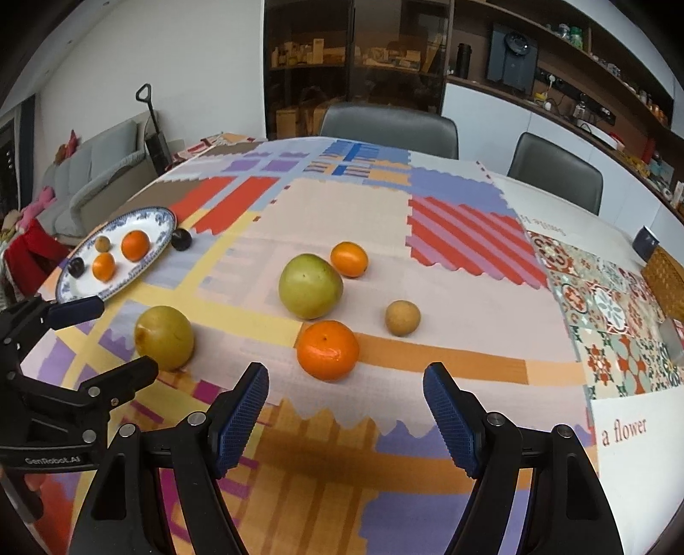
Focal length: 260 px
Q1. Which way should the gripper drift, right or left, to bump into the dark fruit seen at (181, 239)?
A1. Left

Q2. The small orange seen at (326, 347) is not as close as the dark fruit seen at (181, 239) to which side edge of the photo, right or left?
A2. Left

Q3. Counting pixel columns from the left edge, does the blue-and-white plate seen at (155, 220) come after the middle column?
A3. No

